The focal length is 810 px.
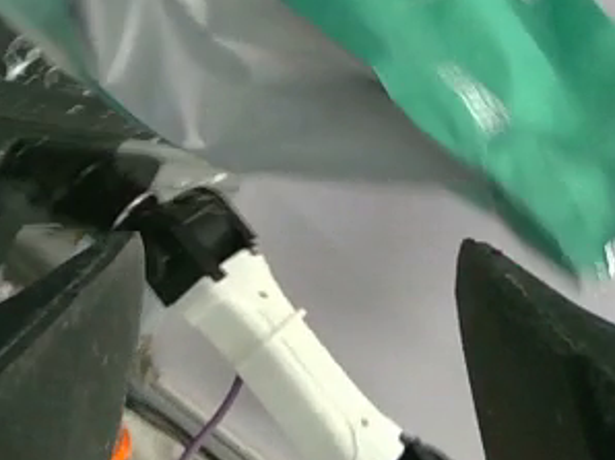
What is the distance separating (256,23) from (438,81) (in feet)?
0.169

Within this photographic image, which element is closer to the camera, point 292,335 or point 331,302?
point 292,335

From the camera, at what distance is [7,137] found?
1.874 feet

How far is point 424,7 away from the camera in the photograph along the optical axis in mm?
215

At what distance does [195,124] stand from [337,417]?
40.0 cm

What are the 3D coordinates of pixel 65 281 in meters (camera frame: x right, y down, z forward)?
(-0.035, 0.007, 0.117)

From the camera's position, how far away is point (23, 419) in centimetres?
9.2

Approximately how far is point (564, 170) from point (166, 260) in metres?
0.407

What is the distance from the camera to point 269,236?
3.076 ft

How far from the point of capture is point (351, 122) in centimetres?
21.9

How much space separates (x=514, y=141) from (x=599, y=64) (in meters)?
0.063

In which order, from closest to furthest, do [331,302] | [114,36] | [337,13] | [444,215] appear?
[337,13]
[114,36]
[444,215]
[331,302]

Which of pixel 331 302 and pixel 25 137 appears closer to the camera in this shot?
pixel 25 137

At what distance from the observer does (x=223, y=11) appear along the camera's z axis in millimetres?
217

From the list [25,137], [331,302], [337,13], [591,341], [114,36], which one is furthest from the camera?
[331,302]

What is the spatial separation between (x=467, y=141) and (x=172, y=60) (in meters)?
0.085

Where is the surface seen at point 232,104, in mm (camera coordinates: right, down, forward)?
(-21, -36, 228)

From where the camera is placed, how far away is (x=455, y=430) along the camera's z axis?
0.874 meters

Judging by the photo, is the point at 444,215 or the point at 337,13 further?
the point at 444,215

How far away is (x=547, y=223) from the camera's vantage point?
0.734 feet

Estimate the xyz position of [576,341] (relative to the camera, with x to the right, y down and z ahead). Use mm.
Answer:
(31, 13, 95)

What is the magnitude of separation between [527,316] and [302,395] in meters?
0.503

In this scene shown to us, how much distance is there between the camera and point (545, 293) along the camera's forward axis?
11.1 cm
